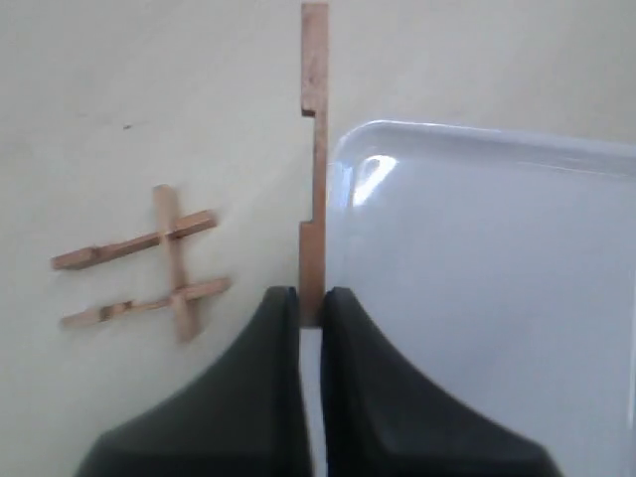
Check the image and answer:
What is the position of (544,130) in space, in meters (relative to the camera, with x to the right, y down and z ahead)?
(0.125, -0.047, 0.270)

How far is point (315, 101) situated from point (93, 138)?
195 mm

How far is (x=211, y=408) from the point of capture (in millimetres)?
65

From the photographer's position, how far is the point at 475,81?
27.3 cm

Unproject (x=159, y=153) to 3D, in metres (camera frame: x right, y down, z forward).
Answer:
(-0.084, -0.034, 0.263)

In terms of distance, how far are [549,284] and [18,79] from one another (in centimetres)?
30.5

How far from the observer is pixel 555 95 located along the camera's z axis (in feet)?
0.898

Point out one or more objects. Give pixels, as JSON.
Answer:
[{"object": "stick", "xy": [320, 151]}]

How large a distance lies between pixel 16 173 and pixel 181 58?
106 millimetres

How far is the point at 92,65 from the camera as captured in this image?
10.62 inches

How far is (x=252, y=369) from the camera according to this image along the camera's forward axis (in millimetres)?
78

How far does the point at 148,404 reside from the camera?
24.9cm

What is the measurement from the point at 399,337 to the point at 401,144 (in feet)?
0.337

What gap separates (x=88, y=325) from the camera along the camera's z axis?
25.2cm

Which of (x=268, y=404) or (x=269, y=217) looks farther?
(x=269, y=217)

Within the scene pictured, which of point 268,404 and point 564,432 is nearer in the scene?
point 268,404

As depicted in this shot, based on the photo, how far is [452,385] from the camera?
254mm

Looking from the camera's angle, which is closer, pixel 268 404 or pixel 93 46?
pixel 268 404
